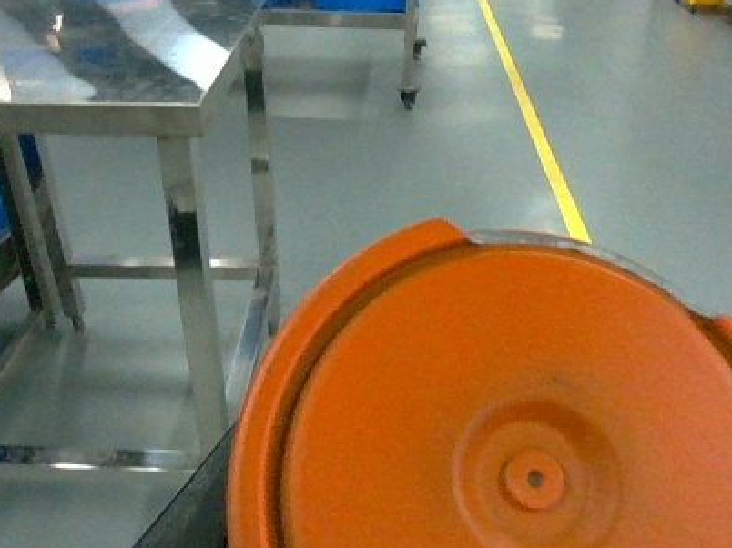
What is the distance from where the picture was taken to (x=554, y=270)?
7.0 cm

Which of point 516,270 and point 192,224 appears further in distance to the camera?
point 192,224

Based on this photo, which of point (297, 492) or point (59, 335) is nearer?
point (297, 492)

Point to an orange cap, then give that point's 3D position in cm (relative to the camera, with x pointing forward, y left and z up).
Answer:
(536, 461), at (7.0, -1.6, -1.8)

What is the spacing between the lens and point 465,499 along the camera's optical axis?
70 mm

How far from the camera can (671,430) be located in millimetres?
69

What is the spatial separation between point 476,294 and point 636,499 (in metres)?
0.024

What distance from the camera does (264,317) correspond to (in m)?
1.470

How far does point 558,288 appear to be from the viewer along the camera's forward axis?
0.070m

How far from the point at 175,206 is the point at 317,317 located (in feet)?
2.775

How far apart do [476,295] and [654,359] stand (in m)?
0.018

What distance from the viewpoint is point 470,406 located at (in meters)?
0.070

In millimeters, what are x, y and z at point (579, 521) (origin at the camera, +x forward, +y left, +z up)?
(69, -20, -23)

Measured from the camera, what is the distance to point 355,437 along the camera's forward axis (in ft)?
0.229

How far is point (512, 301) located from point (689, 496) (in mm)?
24

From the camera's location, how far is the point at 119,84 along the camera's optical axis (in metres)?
0.874

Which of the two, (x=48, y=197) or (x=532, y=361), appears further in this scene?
(x=48, y=197)

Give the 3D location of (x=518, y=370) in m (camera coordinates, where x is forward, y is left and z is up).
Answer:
(0.070, -0.014, -0.009)
